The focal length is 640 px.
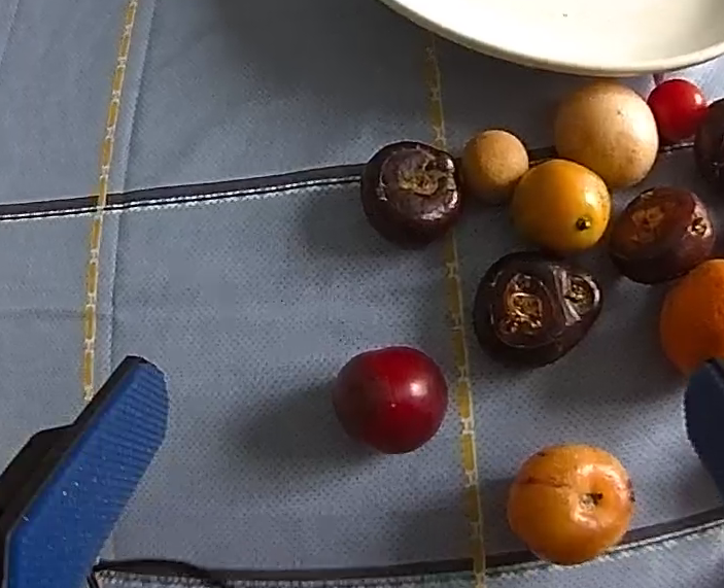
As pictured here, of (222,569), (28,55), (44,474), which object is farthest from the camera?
(28,55)

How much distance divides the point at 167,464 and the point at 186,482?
0.011 m

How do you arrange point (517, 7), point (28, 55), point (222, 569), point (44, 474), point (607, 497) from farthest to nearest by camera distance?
point (28, 55), point (517, 7), point (222, 569), point (607, 497), point (44, 474)

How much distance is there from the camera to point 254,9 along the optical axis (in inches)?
11.45

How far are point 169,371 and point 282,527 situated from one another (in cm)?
7.8

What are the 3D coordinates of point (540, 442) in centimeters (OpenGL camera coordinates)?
(6.6, -5.8, -23.0)

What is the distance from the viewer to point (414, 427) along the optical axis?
21.2 centimetres

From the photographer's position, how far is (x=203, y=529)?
0.780 ft

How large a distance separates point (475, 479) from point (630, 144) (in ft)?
0.468

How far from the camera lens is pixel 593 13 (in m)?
0.260

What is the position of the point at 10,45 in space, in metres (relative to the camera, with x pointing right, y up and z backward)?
(-0.206, 0.131, -0.302)

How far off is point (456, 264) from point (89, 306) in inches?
6.34

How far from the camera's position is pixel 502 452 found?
23.2 centimetres

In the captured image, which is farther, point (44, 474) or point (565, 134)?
point (565, 134)

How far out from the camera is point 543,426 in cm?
23.2

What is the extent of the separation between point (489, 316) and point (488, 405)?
0.119ft

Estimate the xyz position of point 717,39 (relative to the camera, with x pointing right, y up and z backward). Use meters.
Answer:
(0.156, 0.108, -0.230)

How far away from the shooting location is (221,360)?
25.3 centimetres

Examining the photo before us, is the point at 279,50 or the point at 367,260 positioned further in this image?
the point at 279,50

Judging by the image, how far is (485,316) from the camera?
0.747 ft

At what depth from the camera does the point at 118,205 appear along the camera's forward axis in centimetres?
27.4

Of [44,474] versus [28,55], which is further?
[28,55]

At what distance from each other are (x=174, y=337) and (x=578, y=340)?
161 millimetres
